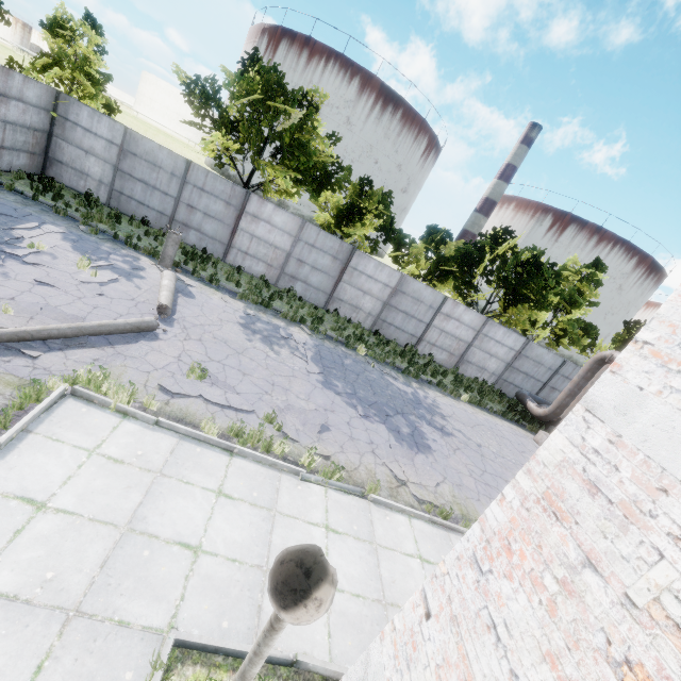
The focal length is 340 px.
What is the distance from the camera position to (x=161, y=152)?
15562 millimetres

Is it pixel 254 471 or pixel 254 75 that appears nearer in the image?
pixel 254 471

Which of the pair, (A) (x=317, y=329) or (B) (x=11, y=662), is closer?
(B) (x=11, y=662)

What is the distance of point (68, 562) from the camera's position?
3.93 meters

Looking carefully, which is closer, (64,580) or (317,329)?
(64,580)

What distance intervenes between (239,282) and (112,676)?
524 inches

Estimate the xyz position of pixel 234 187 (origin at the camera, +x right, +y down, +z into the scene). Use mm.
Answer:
(-5048, -7280, 16234)

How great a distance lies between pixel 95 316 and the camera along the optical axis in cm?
828

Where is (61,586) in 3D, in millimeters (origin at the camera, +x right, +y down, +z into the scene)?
(-3049, 2689, 3717)

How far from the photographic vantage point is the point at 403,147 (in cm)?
7550

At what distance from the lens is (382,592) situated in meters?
5.51

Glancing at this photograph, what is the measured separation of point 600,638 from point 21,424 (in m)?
6.82

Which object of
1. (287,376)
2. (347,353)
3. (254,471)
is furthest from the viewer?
(347,353)

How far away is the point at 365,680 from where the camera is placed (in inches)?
140

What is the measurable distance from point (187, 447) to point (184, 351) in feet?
11.0

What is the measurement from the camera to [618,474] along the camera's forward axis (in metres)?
2.22

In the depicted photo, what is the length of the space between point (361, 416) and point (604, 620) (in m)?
8.38

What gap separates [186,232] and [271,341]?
9072mm

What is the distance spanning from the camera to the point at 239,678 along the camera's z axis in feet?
6.77

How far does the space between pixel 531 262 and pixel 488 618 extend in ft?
70.0

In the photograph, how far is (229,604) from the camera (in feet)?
14.2

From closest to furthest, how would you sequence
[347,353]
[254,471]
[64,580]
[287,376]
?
[64,580] < [254,471] < [287,376] < [347,353]

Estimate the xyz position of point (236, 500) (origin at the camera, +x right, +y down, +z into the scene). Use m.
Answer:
(-1.74, 2.68, 5.70)
